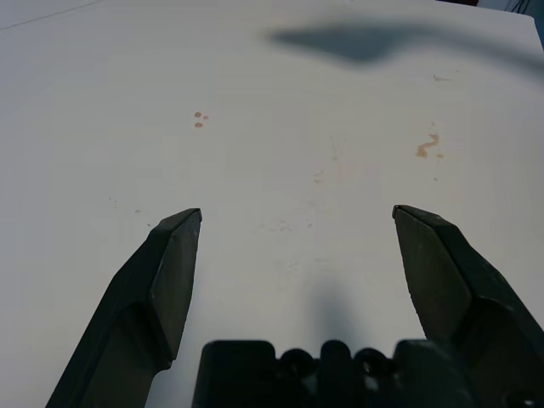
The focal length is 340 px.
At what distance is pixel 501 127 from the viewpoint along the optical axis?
1.076 ft

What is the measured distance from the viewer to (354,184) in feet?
0.785

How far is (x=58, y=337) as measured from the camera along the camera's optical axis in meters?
0.143

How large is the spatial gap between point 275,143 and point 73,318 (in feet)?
0.588

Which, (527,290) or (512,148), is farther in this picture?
(512,148)

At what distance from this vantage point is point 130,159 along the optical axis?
23.4 centimetres

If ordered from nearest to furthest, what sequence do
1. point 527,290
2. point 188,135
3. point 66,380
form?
point 66,380 < point 527,290 < point 188,135

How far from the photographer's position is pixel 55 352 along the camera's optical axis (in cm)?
13.8

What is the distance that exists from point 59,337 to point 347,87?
32.6cm

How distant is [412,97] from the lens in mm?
353

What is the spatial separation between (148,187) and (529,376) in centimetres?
20.4

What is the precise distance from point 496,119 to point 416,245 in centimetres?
31.0

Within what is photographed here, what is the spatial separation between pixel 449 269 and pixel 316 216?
0.418 feet

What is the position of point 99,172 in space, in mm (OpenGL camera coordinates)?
(-115, 21, -221)

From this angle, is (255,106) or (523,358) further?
(255,106)

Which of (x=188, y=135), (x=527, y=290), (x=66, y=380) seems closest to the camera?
(x=66, y=380)

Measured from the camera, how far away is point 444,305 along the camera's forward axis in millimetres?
88

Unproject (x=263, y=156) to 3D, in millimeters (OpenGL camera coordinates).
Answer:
(-7, 36, -252)

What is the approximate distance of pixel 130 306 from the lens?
3.04 inches

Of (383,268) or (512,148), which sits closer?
(383,268)

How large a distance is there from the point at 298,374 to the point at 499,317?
4.8 centimetres

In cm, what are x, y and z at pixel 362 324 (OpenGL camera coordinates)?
(4.3, -5.8, -16.3)

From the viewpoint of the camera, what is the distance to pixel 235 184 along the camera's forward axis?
0.226 metres
